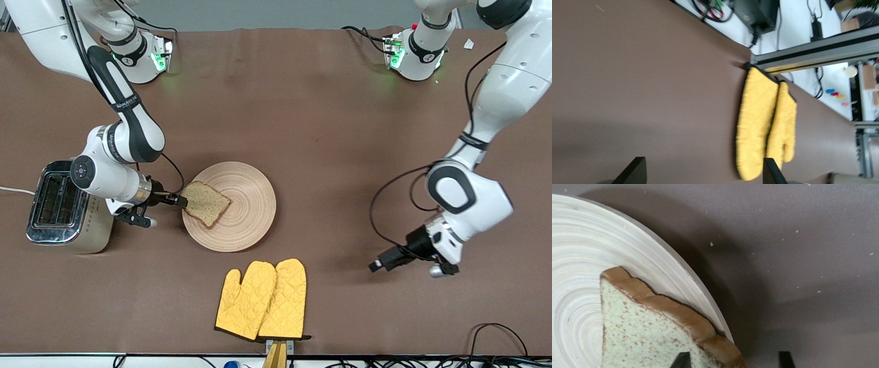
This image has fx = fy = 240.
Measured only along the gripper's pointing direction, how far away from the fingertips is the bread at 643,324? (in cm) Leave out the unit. 2.0
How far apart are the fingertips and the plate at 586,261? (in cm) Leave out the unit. 15.5
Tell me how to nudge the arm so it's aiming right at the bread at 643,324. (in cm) left: 6.9; up: 2.1
